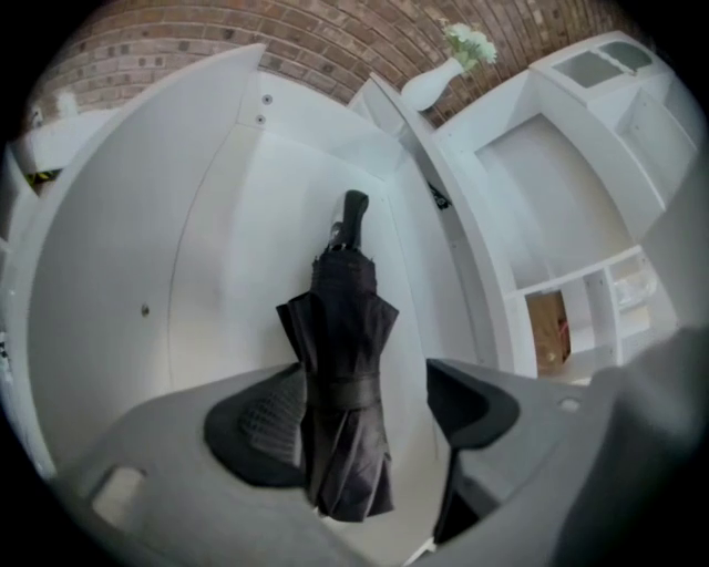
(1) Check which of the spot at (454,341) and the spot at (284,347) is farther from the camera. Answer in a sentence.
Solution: Comparing the spot at (284,347) and the spot at (454,341), the more distant object is the spot at (454,341).
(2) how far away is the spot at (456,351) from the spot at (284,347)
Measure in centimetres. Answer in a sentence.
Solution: As the crow flies, the spot at (284,347) to the spot at (456,351) is 21.0cm.
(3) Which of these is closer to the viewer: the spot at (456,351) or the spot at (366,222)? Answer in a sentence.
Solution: Of the spot at (456,351) and the spot at (366,222), the lower depth value goes to the spot at (456,351).
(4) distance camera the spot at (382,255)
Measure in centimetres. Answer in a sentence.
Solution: The range from the camera to the spot at (382,255) is 24.5cm.
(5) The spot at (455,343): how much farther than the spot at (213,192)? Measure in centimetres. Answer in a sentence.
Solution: From the camera, the spot at (455,343) is more distant than the spot at (213,192) by 7.6cm.
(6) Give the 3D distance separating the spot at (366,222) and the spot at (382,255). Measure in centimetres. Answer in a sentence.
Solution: The Euclidean distance from the spot at (366,222) to the spot at (382,255) measures 5.7cm.
